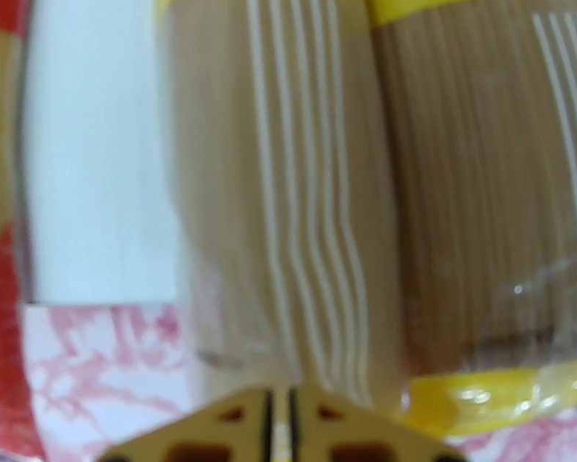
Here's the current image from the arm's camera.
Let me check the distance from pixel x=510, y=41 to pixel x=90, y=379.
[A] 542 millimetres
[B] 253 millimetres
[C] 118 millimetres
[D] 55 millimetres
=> [B] 253 millimetres
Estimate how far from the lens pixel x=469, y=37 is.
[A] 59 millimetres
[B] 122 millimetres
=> [B] 122 millimetres
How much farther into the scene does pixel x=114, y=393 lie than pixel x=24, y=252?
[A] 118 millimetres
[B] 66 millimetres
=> [B] 66 millimetres
